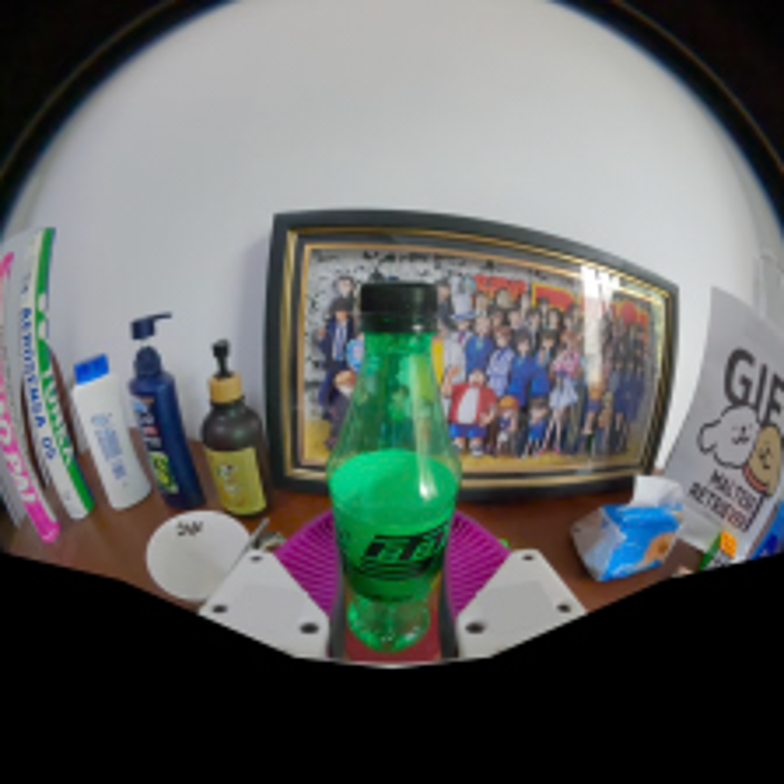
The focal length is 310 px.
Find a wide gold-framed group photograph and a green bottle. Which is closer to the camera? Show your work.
Wide gold-framed group photograph: at (554, 358), depth ~ 35.1 cm
Green bottle: at (393, 470), depth ~ 9.2 cm
Compare the depths: 9.2 < 35.1
Closer: green bottle
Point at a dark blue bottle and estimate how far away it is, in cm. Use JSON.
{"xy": [152, 390], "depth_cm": 25.1}
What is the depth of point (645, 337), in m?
0.35
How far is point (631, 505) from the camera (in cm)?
22.3
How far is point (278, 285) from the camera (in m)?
0.32
